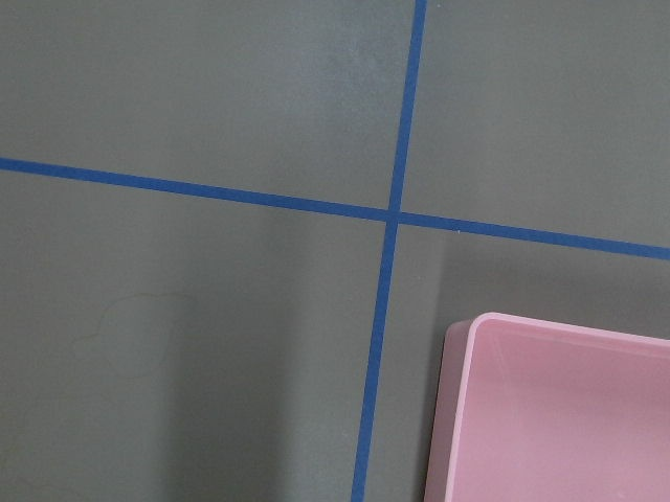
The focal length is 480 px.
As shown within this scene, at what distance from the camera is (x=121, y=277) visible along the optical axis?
407 mm

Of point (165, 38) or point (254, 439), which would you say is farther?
point (165, 38)

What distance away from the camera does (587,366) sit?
1.299 feet

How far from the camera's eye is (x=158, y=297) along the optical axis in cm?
40.5

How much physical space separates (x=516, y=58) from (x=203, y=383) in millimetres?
388

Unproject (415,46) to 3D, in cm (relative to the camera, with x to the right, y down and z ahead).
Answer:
(7.0, -17.9, 42.7)

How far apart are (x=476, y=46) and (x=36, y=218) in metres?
0.410

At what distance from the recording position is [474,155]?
41.7cm

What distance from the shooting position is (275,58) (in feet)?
1.399

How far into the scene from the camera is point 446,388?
1.178 ft

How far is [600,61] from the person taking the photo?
42.6 centimetres

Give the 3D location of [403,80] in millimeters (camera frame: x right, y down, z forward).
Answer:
(59, -149, 424)

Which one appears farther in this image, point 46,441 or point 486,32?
point 486,32

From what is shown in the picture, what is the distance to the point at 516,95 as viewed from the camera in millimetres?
423

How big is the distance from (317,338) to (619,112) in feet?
1.070

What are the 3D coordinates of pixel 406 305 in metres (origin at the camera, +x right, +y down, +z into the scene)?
(0.059, 0.047, 0.404)

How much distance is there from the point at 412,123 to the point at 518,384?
236 millimetres

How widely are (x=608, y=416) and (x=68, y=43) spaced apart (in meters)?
0.560

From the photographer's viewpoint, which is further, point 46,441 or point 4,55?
point 4,55

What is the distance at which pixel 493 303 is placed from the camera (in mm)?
404

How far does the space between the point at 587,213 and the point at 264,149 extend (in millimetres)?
282
